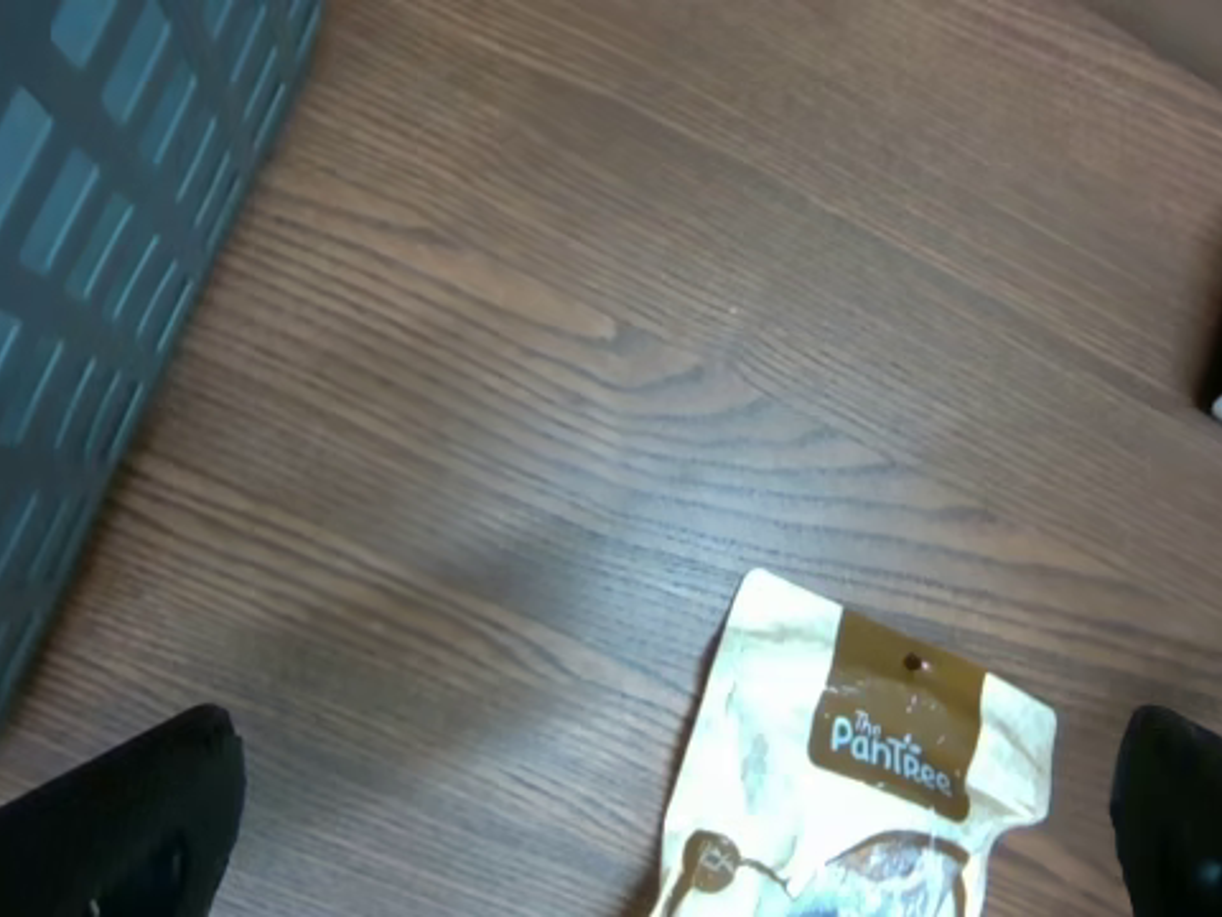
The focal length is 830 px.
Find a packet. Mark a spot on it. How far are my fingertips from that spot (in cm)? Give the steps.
Where the fingertips would meet: pixel (656, 753), depth ≈ 9.5 cm
Packet: pixel (869, 755), depth ≈ 31.6 cm
Forward = object depth − fingertip depth = 31.6 − 9.5 = 22.1 cm
Right of the fingertips ≈ 7.9 cm
Down from the fingertips ≈ 7.9 cm
Total distance = √(forward² + right² + down²) = √(22.1² + 7.9² + 7.9²) = 24.8 cm
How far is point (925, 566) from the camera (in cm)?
35.7
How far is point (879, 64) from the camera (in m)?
0.38
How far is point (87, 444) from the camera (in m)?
0.25
